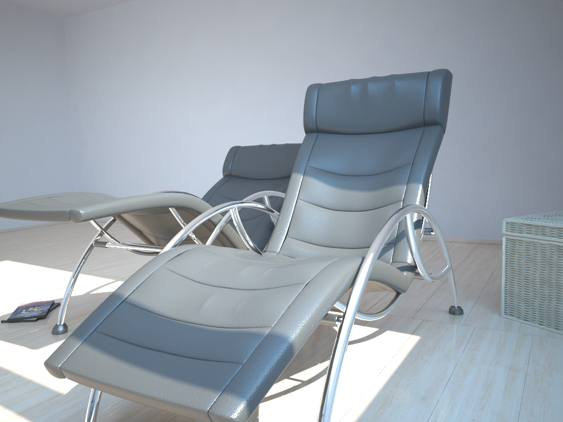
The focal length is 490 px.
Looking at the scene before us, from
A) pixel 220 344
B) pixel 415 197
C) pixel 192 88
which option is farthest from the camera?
pixel 192 88

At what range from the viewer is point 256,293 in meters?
1.36

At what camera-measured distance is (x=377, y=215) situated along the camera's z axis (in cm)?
214

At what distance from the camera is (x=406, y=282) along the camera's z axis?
6.06ft

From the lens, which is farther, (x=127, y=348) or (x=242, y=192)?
(x=242, y=192)

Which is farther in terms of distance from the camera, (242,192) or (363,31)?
(363,31)

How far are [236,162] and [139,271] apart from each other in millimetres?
2072

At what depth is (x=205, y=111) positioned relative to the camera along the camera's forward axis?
19.5 feet

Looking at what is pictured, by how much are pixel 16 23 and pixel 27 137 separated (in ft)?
4.86

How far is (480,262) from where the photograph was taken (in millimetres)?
3755

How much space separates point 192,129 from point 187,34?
3.76 ft

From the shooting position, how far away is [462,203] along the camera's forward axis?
179 inches

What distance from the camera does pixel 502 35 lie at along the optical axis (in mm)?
4235

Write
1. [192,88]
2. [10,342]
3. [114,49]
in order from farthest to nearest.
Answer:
[114,49] > [192,88] > [10,342]

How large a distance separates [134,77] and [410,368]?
5676 mm

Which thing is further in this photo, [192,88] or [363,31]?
[192,88]

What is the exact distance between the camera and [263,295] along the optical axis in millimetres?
1323

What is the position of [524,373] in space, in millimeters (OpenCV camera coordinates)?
(928, 623, 1864)

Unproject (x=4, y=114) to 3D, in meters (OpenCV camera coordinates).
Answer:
(-3.59, -1.26, 6.32)

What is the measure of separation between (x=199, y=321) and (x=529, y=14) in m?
4.12

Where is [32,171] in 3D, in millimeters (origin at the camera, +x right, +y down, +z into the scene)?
(-3408, -545, 6663)

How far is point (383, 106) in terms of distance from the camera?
240 cm

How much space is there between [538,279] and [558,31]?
2.70 m
